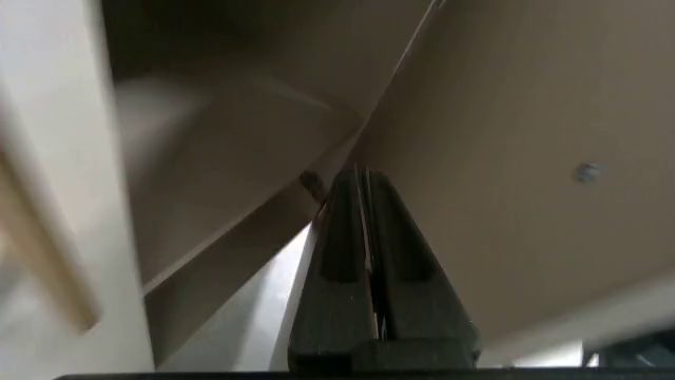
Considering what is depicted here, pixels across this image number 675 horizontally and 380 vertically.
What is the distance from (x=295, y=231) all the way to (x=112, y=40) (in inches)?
17.27

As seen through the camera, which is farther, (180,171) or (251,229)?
(251,229)

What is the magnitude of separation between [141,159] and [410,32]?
34.1 centimetres

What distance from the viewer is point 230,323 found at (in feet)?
2.192

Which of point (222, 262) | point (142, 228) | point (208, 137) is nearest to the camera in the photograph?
point (142, 228)

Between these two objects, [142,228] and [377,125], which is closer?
[142,228]

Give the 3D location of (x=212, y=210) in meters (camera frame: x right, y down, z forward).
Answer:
(-0.127, 0.019, 0.354)

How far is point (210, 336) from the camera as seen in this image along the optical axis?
0.642 meters

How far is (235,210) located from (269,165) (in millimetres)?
80

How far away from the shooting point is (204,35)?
0.551 m

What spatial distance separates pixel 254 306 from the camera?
27.69 inches

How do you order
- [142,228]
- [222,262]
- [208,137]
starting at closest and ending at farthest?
1. [142,228]
2. [208,137]
3. [222,262]

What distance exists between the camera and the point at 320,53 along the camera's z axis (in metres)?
0.504

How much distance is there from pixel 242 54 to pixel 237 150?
0.706 feet

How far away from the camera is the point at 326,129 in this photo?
49.4 centimetres

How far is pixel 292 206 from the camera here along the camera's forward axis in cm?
73.9

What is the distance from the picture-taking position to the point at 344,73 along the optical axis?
0.500 meters

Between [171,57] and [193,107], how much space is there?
0.367 ft

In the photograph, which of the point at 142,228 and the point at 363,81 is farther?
the point at 363,81

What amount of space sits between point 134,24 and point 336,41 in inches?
12.27

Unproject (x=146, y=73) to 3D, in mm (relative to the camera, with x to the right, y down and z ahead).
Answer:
(-251, -157, 451)

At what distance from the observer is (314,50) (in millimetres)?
506

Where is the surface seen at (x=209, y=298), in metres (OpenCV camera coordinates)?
(-0.210, 0.176, 0.566)
